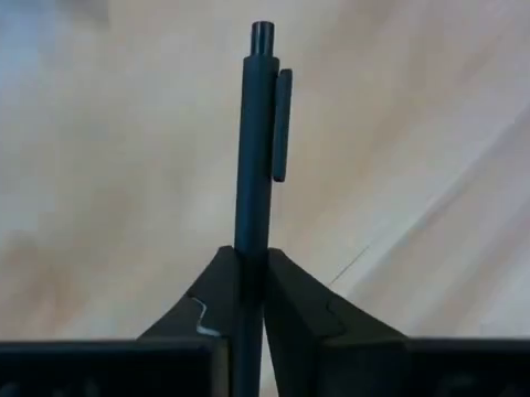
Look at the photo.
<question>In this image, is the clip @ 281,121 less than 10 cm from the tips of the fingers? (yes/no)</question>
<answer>Yes.</answer>
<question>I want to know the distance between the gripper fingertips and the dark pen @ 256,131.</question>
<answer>Approx. 1.6 in.</answer>
